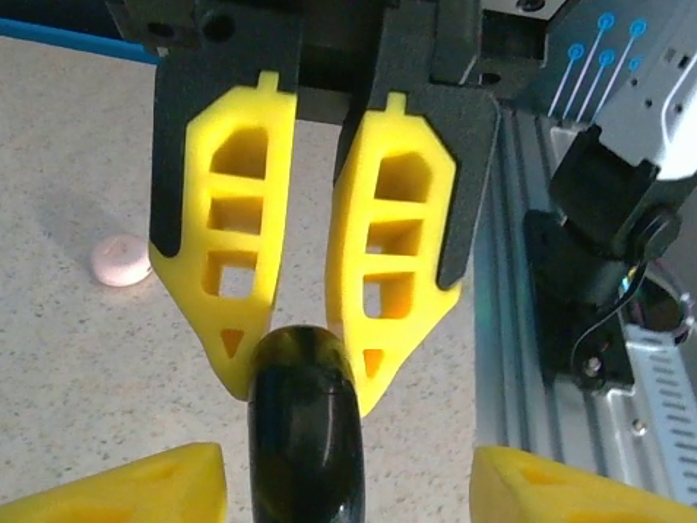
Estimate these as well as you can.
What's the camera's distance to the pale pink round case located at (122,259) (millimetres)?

429 millimetres

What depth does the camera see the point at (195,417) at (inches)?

14.4 inches

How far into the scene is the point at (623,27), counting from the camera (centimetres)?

63.6 centimetres

